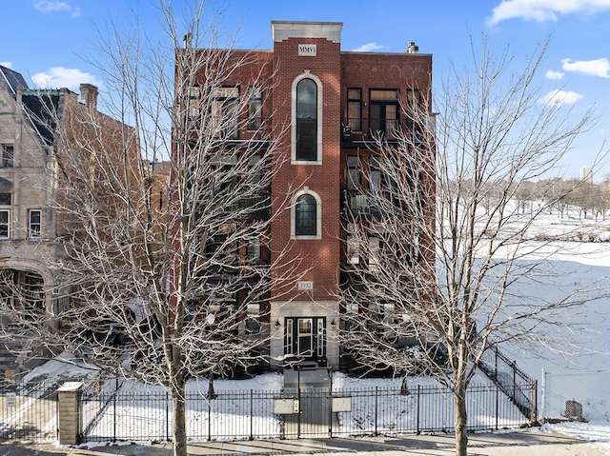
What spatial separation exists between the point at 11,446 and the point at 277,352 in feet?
31.1

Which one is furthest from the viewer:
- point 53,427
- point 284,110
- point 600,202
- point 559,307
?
point 600,202

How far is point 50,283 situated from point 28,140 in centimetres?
655

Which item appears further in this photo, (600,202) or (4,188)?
(600,202)

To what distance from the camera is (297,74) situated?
1862cm

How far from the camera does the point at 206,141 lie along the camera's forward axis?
9.65 metres

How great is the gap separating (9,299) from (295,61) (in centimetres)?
1754

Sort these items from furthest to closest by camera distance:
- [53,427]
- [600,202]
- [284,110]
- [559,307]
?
[600,202], [284,110], [53,427], [559,307]

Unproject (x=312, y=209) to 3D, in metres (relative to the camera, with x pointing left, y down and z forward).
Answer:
(-0.31, -0.78, 19.02)

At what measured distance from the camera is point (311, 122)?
18812mm

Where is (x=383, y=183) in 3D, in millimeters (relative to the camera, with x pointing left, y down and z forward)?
(-3641, -2074, 20500)

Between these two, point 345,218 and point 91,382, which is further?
point 345,218

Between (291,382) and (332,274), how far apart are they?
503 centimetres

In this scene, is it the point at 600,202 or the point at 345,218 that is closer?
the point at 345,218

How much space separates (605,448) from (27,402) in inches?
730

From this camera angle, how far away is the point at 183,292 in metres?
9.83

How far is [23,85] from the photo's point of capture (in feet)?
74.8

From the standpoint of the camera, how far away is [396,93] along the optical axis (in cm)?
2017

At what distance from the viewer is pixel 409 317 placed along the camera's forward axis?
10938 mm

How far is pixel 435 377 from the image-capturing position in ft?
37.2

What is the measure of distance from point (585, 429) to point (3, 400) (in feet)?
63.6

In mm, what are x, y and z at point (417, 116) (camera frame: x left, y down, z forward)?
(-2994, -2956, 11734)

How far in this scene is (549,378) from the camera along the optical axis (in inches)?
716
